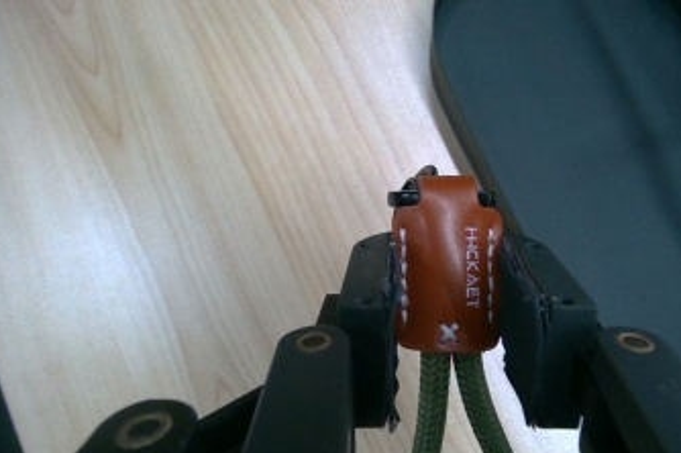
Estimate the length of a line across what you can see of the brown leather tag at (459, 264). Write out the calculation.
Physical span ≈ 2.1 cm
Edge pixels: (396, 264), (500, 264)
Span in pixels = 500 - 396 = 104 px
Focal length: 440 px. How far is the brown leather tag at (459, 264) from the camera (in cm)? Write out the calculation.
Distance from the camera = focal length * physical span / span in pixels = 440 * 2.1 / 104 = 8.9 cm
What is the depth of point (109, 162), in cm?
23.6
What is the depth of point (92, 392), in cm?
22.2
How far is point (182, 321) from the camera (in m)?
0.226
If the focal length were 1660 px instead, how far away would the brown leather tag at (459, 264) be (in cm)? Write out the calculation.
Distance from the camera = focal length * physical span / span in pixels = 1660 * 2.1 / 104 = 33.5 cm
